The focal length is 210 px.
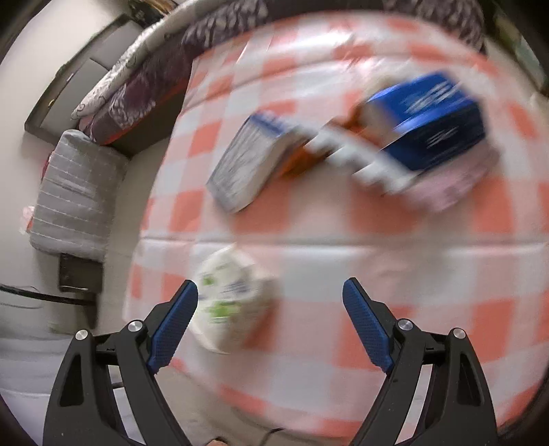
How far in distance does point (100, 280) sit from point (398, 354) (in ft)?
4.427

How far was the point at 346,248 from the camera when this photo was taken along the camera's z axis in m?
0.160

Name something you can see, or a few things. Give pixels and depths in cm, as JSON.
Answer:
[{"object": "grey-white pack", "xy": [247, 165], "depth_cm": 19.5}, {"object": "blue carton", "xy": [429, 119], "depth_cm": 11.5}]

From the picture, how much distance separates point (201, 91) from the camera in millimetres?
332

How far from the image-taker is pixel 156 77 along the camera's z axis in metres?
0.492

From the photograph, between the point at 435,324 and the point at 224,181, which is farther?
the point at 224,181

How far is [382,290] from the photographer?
13.9 cm

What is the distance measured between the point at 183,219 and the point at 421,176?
0.265 metres

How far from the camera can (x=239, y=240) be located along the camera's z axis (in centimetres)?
20.7

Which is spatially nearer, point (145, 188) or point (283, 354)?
point (283, 354)

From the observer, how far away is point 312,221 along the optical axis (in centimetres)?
17.9

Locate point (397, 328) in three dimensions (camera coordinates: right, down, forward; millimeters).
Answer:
(50, 40, 65)

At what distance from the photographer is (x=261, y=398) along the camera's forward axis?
0.505ft

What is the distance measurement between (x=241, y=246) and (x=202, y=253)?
0.051 meters

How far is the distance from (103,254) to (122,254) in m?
0.271

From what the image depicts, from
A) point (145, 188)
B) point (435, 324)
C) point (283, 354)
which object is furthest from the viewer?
point (145, 188)

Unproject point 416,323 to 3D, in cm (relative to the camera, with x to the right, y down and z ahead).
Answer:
(11.0, 7.2, 11.9)

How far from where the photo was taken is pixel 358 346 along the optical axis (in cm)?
13.5
